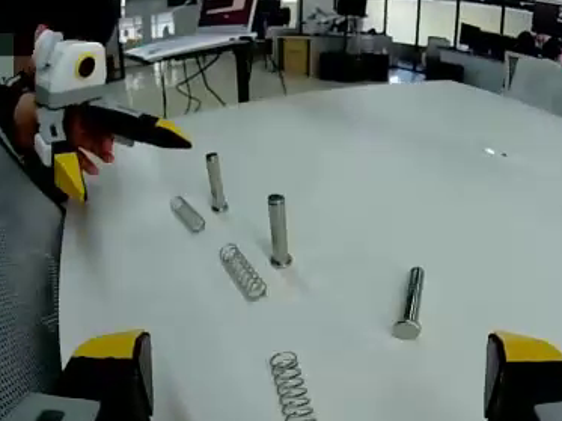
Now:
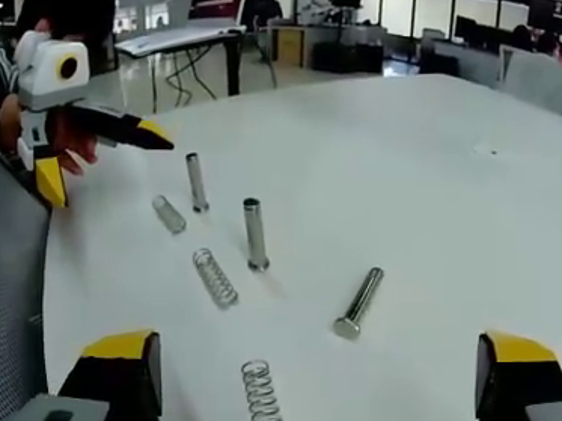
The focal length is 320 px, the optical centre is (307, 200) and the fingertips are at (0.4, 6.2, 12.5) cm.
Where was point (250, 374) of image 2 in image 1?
[279, 366]
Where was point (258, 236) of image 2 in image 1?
[281, 232]
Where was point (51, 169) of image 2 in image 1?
[71, 164]
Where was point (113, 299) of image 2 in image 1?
[132, 297]
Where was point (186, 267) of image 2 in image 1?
[209, 263]
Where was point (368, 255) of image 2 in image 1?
[390, 256]
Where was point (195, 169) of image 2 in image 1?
[214, 169]
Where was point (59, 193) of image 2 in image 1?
[79, 188]
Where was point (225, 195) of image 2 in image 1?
[242, 196]
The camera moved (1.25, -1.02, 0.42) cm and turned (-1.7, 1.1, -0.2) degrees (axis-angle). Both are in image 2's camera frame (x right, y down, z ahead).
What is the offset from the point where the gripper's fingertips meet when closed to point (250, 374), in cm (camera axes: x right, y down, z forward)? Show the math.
Match in image 1: (279, 366)
Lens distortion: too large to triangulate
Depth by eye ≈ 16.4 cm
Right of the camera ≈ -3.3 cm
Down from the camera ≈ 10.1 cm
Offset = (right, down, depth) − fingertips = (-3.3, 10.1, 16.4) − (0.4, 6.2, 12.5) = (-3.7, 3.9, 3.9) cm
Between the fingers? no
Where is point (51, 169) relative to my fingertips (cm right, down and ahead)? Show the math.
Match in image 1: (71, 164)
Lens distortion: large, but it has little effect on this depth
Without the rotation = (71, 164) rotated by (1.7, -1.1, 0.2) degrees = (61, 153)
Disparity in y = 153 − 169 = -16 px
Pixels from centre = 153 − 200 = -47 px
Depth = (focal length × move down − pixels from centre × move ahead) / disparity = (320 × (-1.02) − (-47) × 0.42) / (-16) = (-326.4 − (-19.74)) / (-16) = -306.66 / (-16) = 19.2 cm
Right of the camera ≈ -20.1 cm
Down from the camera ≈ -2.4 cm
Offset = (right, down, depth) − fingertips = (-20.1, -2.4, 19.2) − (0.4, 6.2, 12.5) = (-20.5, -8.6, 6.7) cm
Between the fingers? no
